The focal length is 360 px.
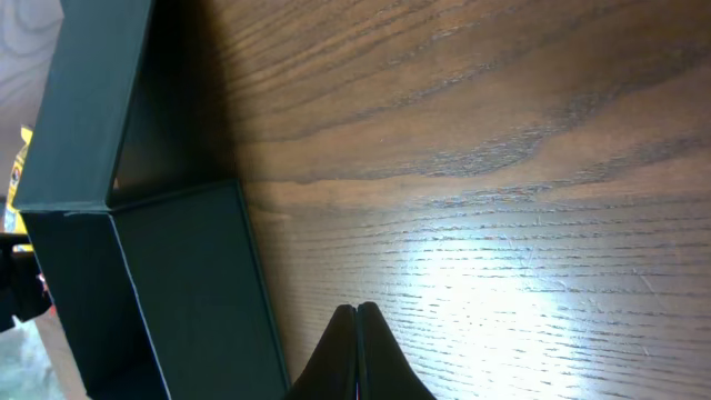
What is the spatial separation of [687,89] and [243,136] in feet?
0.68

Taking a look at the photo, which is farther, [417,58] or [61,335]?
[61,335]

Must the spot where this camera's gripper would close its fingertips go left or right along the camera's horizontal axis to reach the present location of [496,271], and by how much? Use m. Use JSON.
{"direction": "right", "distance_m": 0.062}

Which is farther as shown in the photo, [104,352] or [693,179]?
[104,352]

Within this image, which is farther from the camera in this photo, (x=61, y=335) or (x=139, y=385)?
(x=61, y=335)

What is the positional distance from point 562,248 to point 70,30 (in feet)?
1.20

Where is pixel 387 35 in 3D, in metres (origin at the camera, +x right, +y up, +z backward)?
(0.015, 0.071, -0.156)

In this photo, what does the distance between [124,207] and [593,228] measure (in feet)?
0.70

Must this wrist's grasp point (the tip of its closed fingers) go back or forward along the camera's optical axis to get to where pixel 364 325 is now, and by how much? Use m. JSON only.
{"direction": "back", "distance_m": 0.017}

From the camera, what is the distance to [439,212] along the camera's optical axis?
164 mm

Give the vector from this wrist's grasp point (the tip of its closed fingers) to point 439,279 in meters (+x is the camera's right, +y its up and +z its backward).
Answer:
(0.042, -0.004, -0.078)

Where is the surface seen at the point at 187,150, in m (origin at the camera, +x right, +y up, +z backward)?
(-0.124, 0.036, -0.270)

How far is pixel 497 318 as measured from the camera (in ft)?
0.53

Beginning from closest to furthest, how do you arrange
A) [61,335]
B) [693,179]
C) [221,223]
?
[693,179] → [221,223] → [61,335]

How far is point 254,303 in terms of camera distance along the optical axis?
0.25 meters

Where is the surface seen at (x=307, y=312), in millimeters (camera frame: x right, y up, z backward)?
(-30, -76, -238)

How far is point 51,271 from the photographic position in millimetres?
306

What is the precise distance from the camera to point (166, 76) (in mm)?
262

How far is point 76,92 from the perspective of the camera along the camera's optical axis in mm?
241

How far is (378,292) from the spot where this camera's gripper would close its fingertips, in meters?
0.10

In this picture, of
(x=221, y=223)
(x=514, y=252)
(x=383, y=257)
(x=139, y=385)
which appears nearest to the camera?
(x=514, y=252)

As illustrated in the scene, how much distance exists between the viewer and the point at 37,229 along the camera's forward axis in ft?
0.98

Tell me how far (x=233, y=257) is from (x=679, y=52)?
9.15 inches

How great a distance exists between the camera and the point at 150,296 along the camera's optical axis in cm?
19.6

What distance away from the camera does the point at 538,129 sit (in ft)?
0.43

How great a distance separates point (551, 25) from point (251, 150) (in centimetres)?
17.1

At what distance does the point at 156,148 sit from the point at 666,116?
1.048 feet
